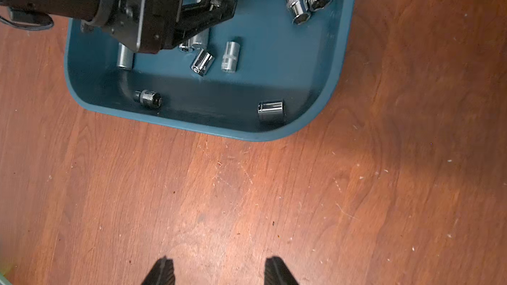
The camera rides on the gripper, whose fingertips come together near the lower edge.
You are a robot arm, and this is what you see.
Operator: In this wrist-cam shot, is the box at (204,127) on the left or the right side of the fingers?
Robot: Confirmed: left.
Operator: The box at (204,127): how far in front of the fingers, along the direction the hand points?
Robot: Close to 8.9 cm.
